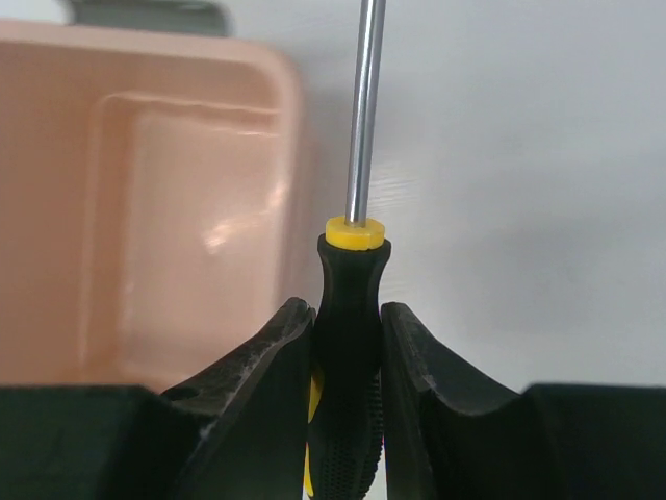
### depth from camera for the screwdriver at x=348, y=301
12.6 cm

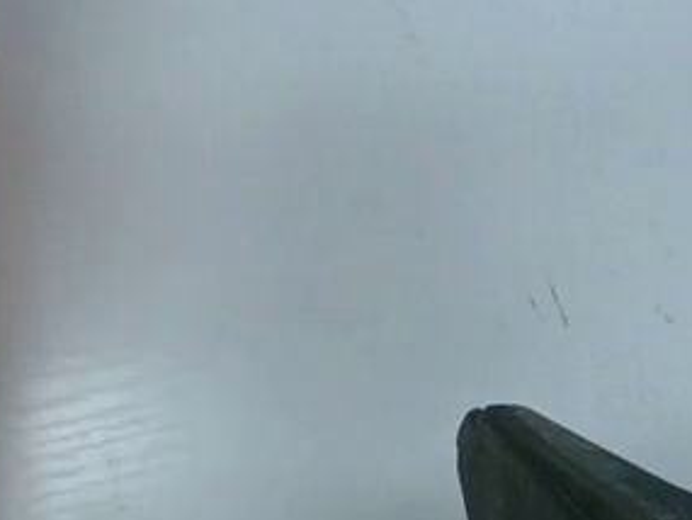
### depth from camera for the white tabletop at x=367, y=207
36.7 cm

